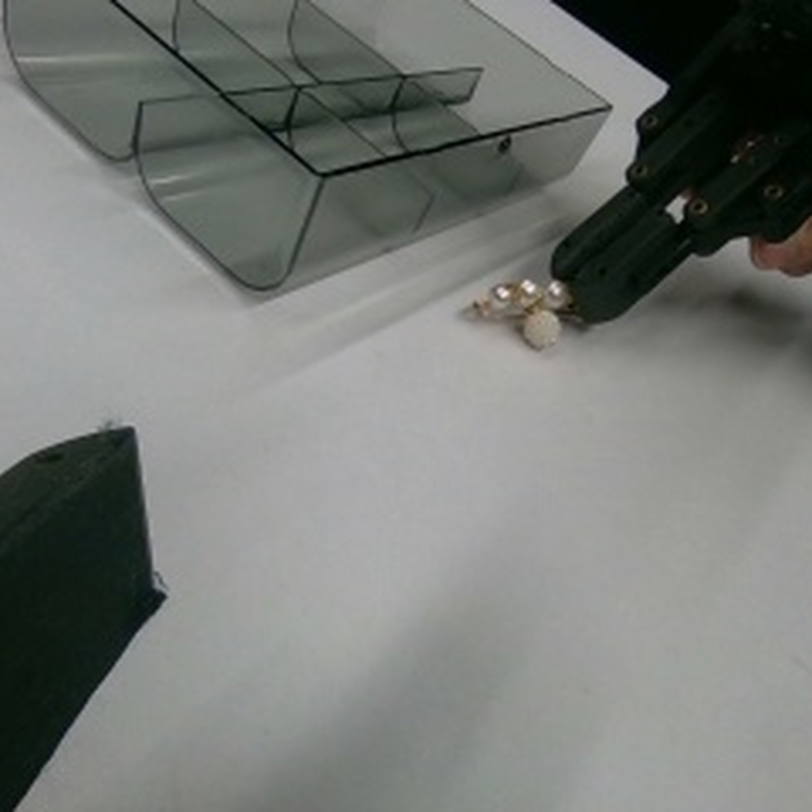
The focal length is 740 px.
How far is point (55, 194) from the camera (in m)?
0.20
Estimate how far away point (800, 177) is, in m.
0.23
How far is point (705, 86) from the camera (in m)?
0.25
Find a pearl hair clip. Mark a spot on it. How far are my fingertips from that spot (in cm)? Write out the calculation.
Where the fingertips would meet: pixel (502, 454), depth ≈ 11.4 cm
Pearl hair clip: pixel (526, 302), depth ≈ 24.2 cm
Forward = object depth − fingertip depth = 24.2 − 11.4 = 12.8 cm
Right of the fingertips ≈ 1.9 cm
Down from the fingertips ≈ -4.2 cm
Straight-line distance = √(forward² + right² + down²) = √(12.8² + 1.9² + (-4.2)²) = 13.6 cm
